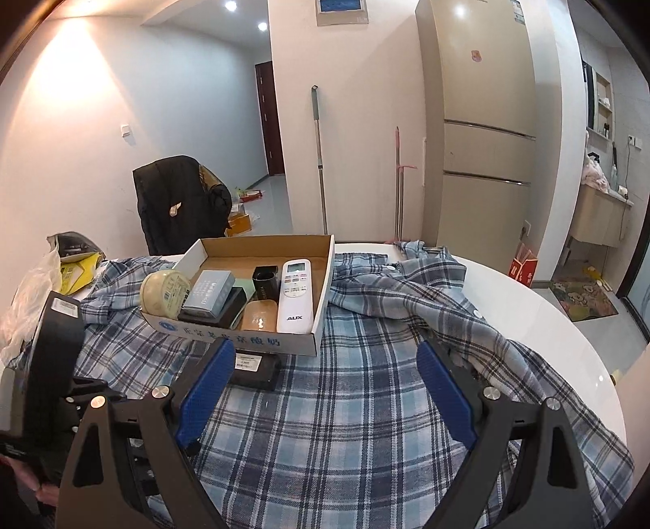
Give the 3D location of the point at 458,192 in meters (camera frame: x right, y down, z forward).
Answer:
(0.654, -0.355, 1.067)

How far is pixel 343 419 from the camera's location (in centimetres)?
18.9

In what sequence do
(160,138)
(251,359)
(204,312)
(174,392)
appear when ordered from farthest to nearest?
(160,138), (204,312), (251,359), (174,392)

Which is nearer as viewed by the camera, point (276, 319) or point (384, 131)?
point (276, 319)

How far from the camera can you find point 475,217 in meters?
1.108

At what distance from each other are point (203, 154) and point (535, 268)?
331.6 cm

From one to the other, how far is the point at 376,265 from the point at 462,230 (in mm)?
1056

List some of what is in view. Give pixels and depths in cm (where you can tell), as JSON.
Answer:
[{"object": "amber block", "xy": [260, 319], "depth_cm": 27.4}, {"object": "plaid shirt", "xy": [366, 407], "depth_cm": 19.7}, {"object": "tray", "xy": [244, 342], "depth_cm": 25.1}, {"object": "round white table", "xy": [549, 325]}, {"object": "grey box", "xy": [211, 293], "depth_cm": 27.9}, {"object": "tape roll", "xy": [164, 293], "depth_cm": 26.2}]

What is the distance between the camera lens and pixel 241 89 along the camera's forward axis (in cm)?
303.7

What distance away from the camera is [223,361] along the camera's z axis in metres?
0.093

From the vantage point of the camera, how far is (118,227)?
145.7 centimetres

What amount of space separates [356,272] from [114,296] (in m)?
0.415

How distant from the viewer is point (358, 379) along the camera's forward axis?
223 millimetres

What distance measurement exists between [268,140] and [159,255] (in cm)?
335.1

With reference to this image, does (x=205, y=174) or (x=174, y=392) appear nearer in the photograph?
(x=174, y=392)

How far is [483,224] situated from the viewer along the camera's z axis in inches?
44.08

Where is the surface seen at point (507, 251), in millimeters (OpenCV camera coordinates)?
(1056, -83, 1164)

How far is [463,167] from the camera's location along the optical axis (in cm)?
99.2
